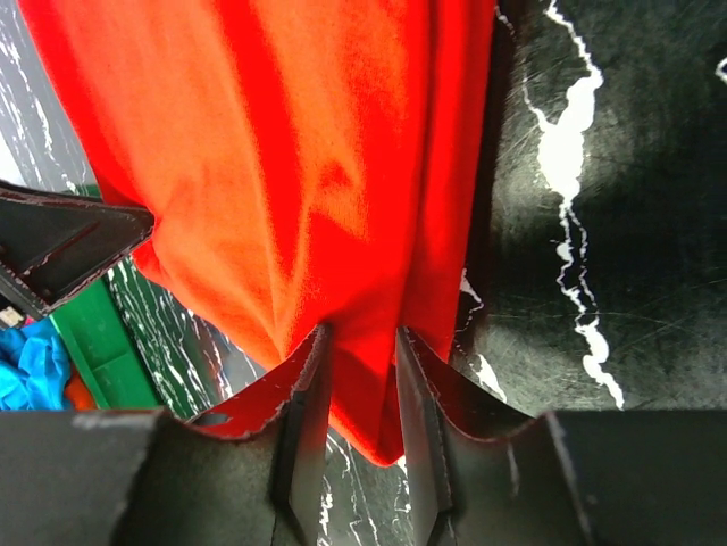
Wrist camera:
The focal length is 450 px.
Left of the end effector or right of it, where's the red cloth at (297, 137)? Left
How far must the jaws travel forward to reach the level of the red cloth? 42mm
